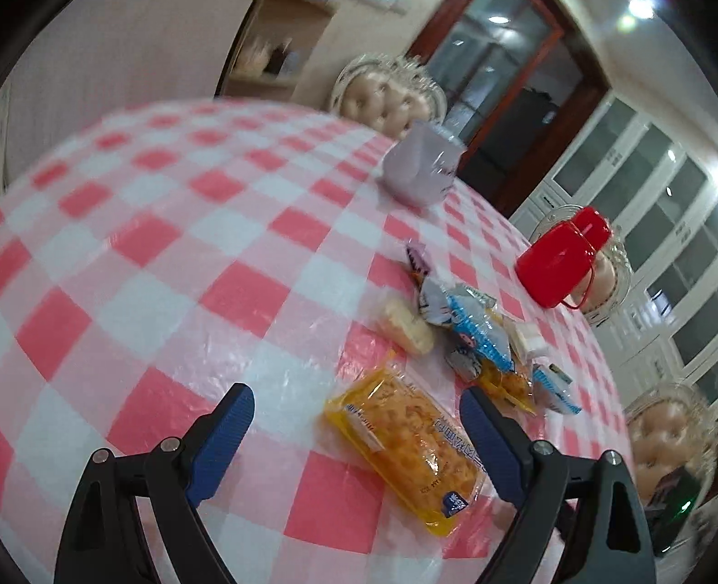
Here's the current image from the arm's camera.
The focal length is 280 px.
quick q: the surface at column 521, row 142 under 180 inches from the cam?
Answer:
yes
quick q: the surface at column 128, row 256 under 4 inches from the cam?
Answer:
no
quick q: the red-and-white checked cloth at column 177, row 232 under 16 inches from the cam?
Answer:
yes
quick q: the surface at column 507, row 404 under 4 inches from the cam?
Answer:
no
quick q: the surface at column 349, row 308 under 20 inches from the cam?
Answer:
yes
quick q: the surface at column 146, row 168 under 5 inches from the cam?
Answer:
no
